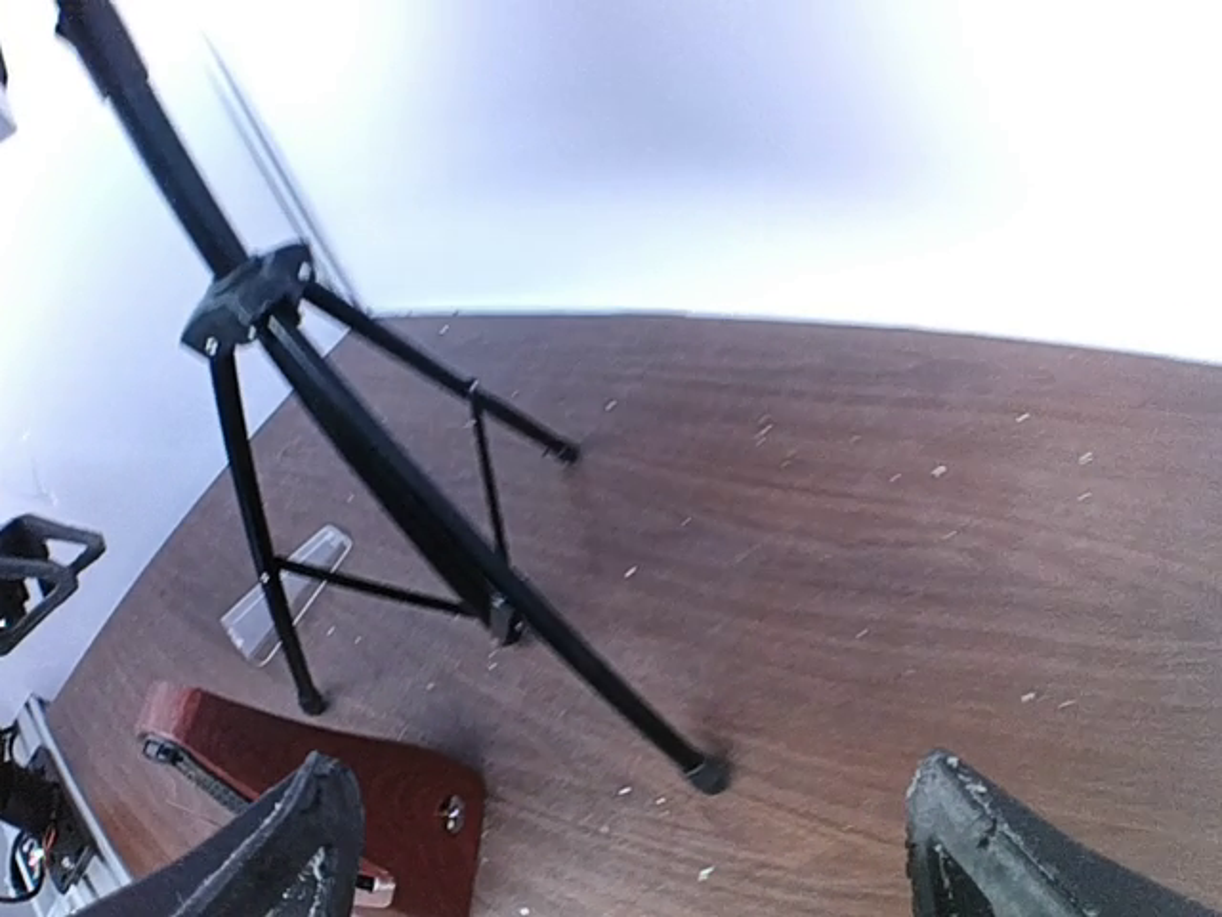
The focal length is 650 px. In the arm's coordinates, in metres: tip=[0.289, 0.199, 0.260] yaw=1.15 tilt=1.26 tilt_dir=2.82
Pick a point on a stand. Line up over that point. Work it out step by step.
Stand: at (256, 295)
Where the gripper would land: below the image
Error right in the image ≈ -0.132 m
Error up in the image ≈ 0.168 m
Image right, in the arm's axes = (cos(yaw), sin(yaw)) = (cos(1.15), sin(1.15)) = (0.408, 0.913)
Image up, in the arm's axes = (-sin(yaw), cos(yaw)) = (-0.913, 0.408)
Move = error right × image right + error up × image up = -0.132 × (0.408, 0.913) + 0.168 × (-0.913, 0.408) = (-0.207, -0.052) m
Target = tip + move = (0.289, 0.199) + (-0.207, -0.052) = (0.082, 0.147) m
Length of the move = √((-0.207)² + (-0.052)²) = 0.213 m
Lined up before moving (within 0.02 m)? 0.213 ≥ 0.02, so no
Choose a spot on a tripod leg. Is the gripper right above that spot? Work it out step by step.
Tripod leg: at (226, 390)
Where the gripper would land: below the image
Error right in the image ≈ -0.180 m
Error up in the image ≈ 0.172 m
Image right, in the arm's axes = (cos(yaw), sin(yaw)) = (cos(1.15), sin(1.15)) = (0.408, 0.913)
Image up, in the arm's axes = (-sin(yaw), cos(yaw)) = (-0.913, 0.408)
Move = error right × image right + error up × image up = -0.180 × (0.408, 0.913) + 0.172 × (-0.913, 0.408) = (-0.230, -0.094) m
Target = tip + move = (0.289, 0.199) + (-0.230, -0.094) = (0.059, 0.105) m
Length of the move = √((-0.230)² + (-0.094)²) = 0.248 m
Lined up (within 0.02 m)? 0.248 ≥ 0.02, so no
